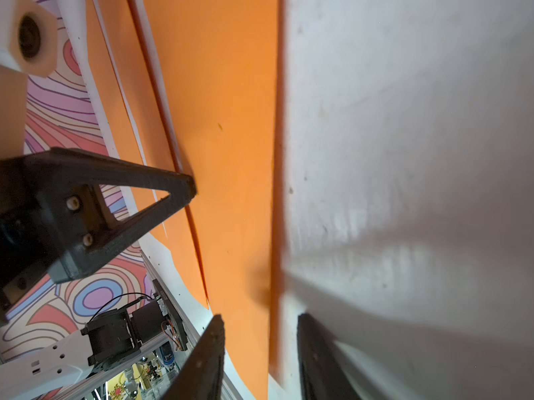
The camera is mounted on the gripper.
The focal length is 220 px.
up or down, tool frame, gripper line to the orange sheet at (216,39), how far
Answer in a sentence. I'd say 100 millimeters up.
Please say if the orange sheet at (216,39) is on the left or right of the tool. Tell me briefly. Left!
Estimate how much forward motion is left before the fingertips draw level with the orange sheet at (216,39). Tell me briefly. Close to 33 millimeters.
